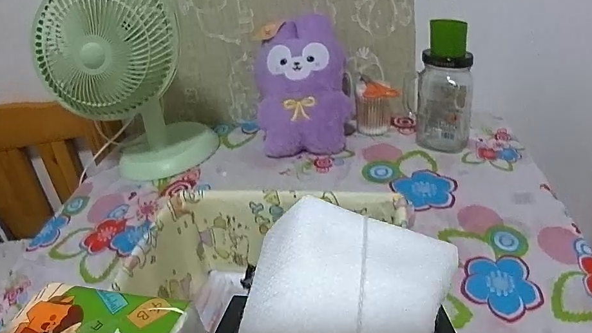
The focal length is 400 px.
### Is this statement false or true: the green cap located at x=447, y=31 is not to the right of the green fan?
false

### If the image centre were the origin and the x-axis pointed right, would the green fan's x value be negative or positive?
negative

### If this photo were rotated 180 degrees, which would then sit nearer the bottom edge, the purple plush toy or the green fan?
the green fan

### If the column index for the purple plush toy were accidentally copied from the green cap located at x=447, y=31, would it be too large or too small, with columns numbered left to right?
too large

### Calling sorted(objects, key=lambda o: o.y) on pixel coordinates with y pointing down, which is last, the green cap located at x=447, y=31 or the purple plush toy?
the purple plush toy

